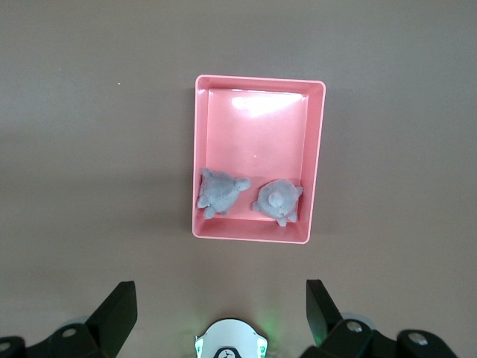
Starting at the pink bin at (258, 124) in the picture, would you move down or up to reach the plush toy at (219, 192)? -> down
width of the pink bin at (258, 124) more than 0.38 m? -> no
